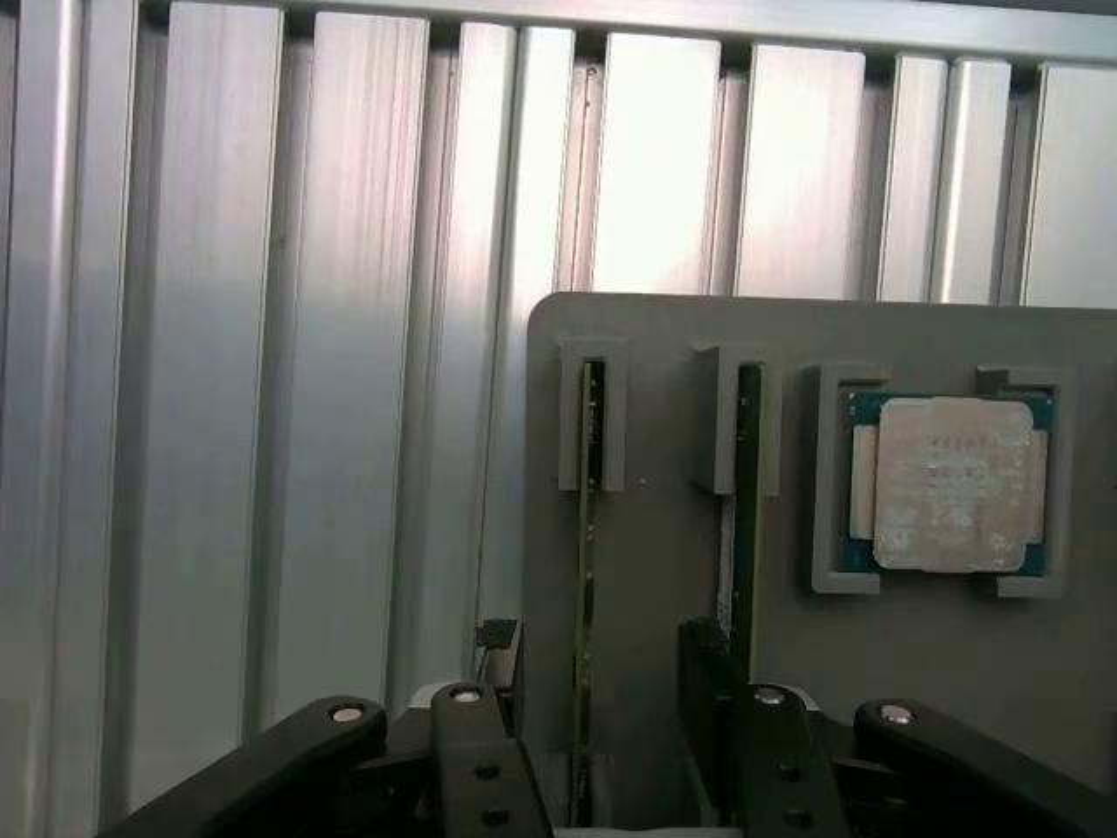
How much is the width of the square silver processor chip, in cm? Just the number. 4
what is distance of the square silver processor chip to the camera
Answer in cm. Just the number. 17
